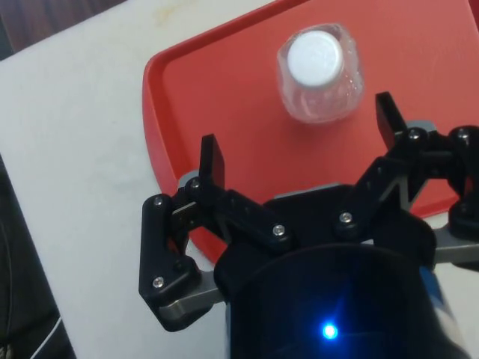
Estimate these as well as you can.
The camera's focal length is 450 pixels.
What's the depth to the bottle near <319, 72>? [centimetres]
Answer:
About 26.1 centimetres
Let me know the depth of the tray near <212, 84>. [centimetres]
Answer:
About 51.0 centimetres
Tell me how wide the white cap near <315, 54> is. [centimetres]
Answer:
About 3.1 centimetres
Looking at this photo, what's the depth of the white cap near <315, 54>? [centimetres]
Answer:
About 26.1 centimetres
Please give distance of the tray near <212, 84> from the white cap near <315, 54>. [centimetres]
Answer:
About 26.4 centimetres
